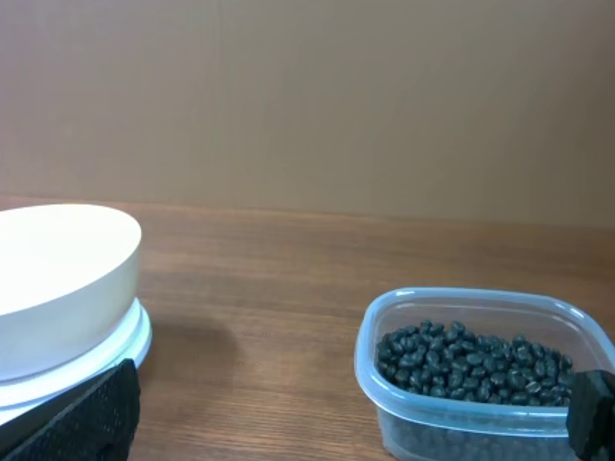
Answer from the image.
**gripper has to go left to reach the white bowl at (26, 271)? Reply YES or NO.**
YES

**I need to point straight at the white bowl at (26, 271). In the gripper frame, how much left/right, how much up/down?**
286 millimeters to the left, 125 millimeters down

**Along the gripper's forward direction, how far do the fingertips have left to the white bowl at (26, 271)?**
258 millimeters

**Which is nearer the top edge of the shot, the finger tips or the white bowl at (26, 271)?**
the white bowl at (26, 271)

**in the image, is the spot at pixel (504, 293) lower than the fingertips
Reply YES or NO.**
NO

